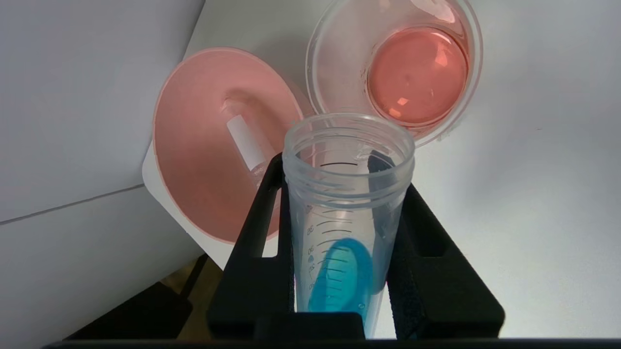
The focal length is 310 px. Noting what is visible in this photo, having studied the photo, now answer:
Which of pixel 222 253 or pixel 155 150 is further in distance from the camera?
pixel 222 253

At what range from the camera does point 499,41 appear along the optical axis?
21.1 centimetres

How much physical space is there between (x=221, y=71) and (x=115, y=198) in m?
0.248

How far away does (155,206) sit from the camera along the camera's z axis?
47.8 cm

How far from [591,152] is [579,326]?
0.127 m

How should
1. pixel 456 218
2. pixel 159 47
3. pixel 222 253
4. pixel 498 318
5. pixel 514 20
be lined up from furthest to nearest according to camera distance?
1. pixel 222 253
2. pixel 159 47
3. pixel 456 218
4. pixel 514 20
5. pixel 498 318

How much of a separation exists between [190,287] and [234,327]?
1422 mm

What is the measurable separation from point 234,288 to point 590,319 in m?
0.276

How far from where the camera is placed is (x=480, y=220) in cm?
24.0

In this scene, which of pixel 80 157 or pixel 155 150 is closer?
pixel 155 150

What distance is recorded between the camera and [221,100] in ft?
0.930

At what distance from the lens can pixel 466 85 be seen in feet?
0.737

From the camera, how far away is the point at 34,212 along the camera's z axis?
305 millimetres

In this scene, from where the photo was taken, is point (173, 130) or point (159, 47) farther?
point (159, 47)

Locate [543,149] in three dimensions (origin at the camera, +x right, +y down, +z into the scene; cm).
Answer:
(16.2, -1.6, 21.3)

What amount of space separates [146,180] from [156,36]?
0.189m

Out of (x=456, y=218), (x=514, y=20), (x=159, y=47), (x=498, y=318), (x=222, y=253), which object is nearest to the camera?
(x=498, y=318)

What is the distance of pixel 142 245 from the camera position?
0.529 meters

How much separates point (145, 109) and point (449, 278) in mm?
351

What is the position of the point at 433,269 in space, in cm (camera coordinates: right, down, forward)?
(3.0, 2.3, 7.3)

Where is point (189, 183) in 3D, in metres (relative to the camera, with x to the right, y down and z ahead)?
(-0.106, 0.011, 0.281)

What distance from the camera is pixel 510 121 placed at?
218mm

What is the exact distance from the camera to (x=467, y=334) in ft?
0.205
